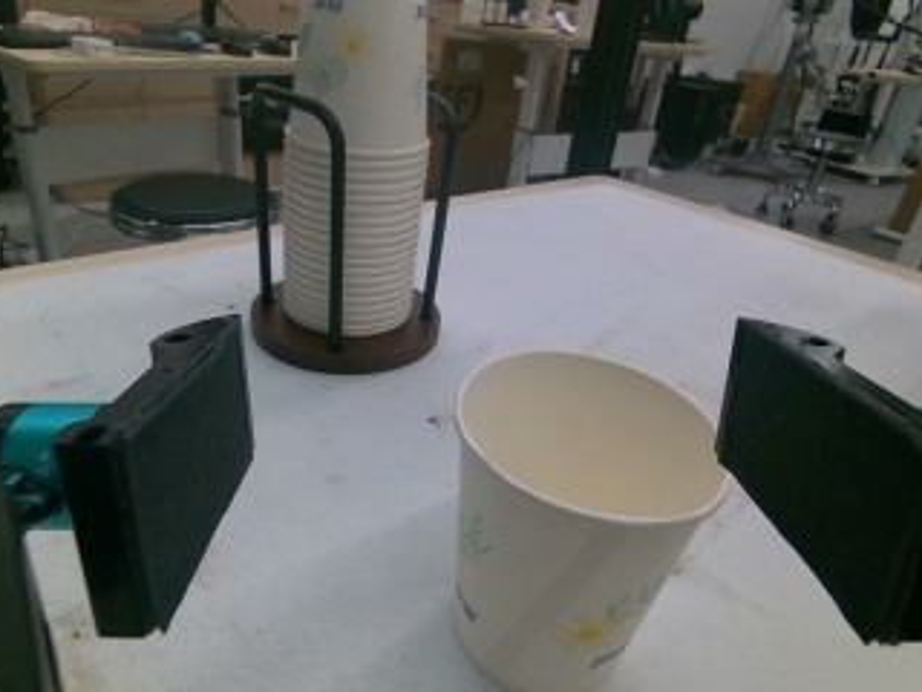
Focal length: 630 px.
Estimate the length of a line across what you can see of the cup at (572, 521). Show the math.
Actual size ≈ 5.9 cm
Endpoints: (459, 521), (701, 521)
Size in pixels = 701 − 459 = 242 px
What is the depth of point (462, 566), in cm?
17.6
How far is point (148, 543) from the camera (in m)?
0.068
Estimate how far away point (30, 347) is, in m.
0.310
